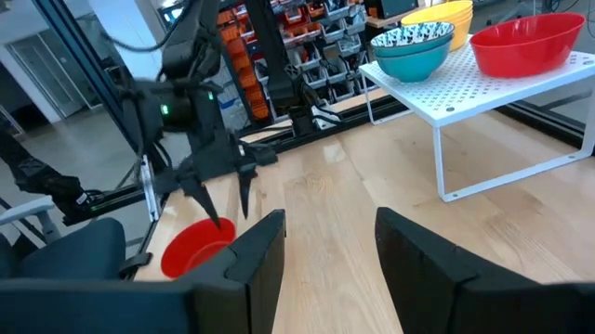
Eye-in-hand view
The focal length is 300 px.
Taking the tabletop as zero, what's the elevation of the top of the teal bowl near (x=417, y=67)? About 18.2 cm
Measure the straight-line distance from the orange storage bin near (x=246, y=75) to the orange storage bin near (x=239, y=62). About 13.1 cm
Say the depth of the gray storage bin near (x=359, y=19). About 211.7 cm
